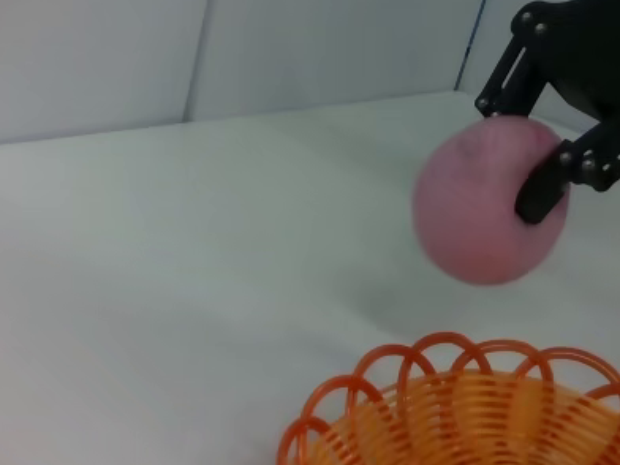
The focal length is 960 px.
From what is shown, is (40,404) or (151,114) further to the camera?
(151,114)

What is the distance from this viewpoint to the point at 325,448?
292mm

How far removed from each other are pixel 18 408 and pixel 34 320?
0.195 ft

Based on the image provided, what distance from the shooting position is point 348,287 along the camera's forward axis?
1.541 ft

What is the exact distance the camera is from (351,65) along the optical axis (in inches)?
29.36

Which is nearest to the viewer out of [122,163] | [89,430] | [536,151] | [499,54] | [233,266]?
[89,430]

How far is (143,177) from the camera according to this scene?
535 millimetres

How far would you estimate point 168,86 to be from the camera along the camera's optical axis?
1.991 ft

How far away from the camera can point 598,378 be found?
0.44 meters

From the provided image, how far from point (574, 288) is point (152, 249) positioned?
9.19 inches

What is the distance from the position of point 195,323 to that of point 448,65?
1.701 ft

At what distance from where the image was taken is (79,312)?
1.276 feet

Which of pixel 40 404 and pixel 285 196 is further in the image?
pixel 285 196

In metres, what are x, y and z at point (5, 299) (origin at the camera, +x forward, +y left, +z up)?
(0.384, 0.122, -0.027)

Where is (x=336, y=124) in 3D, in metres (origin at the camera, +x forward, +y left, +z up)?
(0.715, -0.019, 0.081)

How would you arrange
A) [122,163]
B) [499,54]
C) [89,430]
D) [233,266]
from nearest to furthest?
[89,430] < [233,266] < [122,163] < [499,54]

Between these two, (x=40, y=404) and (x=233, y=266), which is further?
(x=233, y=266)

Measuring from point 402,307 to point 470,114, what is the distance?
402 mm

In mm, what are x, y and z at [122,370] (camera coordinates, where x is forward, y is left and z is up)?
(358, 70, -52)

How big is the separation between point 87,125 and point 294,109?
0.19 m

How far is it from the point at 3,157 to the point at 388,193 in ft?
0.76

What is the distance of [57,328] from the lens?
0.37 metres

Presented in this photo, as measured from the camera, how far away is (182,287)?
429 mm
